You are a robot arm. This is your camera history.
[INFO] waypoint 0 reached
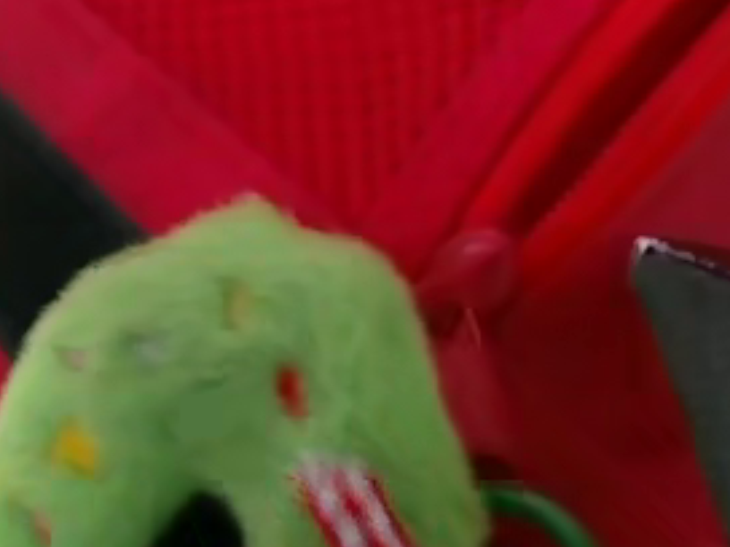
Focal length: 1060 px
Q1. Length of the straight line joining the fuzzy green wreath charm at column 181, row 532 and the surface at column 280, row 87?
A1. approximately 0.064 m

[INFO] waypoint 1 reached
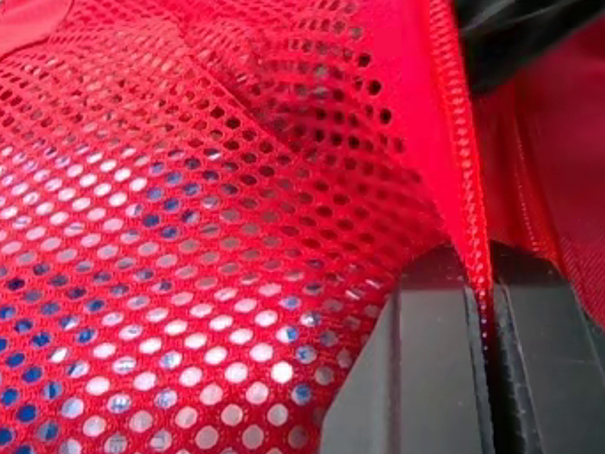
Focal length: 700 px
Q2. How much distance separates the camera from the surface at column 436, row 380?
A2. approximately 0.064 m

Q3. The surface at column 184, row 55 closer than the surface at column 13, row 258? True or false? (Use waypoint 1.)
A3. false

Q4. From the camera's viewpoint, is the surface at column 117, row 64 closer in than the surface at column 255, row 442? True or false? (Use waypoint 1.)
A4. false

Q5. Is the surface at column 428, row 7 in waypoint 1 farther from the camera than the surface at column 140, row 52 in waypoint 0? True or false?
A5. false

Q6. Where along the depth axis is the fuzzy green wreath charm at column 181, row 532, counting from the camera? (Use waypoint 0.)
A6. approximately 0.112 m

